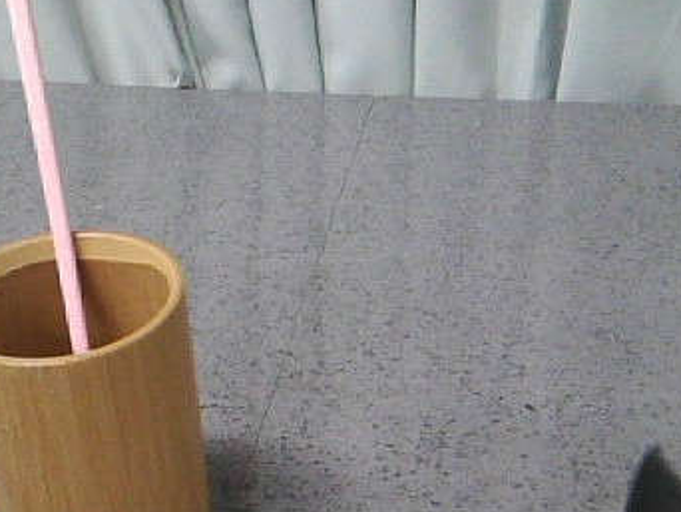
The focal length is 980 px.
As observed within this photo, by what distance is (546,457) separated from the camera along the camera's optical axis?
0.439 m

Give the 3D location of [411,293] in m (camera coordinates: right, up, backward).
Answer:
(0.039, -0.021, -0.551)

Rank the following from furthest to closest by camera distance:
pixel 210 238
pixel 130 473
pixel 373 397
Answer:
pixel 210 238
pixel 373 397
pixel 130 473

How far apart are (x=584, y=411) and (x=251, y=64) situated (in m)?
0.440

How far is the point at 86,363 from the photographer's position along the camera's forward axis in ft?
0.963

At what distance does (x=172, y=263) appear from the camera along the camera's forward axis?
338 millimetres

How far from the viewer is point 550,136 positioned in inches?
28.22

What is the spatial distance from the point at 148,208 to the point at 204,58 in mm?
203

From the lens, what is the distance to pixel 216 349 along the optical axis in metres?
0.509

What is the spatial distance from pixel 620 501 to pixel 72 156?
460 millimetres

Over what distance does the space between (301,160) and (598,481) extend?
1.128 feet

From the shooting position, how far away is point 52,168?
0.350 m

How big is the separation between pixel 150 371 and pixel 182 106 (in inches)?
19.54

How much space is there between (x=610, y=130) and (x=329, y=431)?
37.3cm

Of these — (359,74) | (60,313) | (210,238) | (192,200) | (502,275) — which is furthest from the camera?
(359,74)

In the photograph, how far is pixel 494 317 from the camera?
0.529m

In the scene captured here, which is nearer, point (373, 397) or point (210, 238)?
point (373, 397)

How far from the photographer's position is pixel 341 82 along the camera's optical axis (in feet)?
2.588

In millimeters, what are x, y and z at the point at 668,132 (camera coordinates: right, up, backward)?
(230, 86, -716)

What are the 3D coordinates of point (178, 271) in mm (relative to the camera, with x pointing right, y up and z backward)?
(-56, -5, -335)

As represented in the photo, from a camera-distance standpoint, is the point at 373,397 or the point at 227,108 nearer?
the point at 373,397

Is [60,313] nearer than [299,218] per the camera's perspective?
Yes

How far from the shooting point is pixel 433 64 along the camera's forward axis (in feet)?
2.526
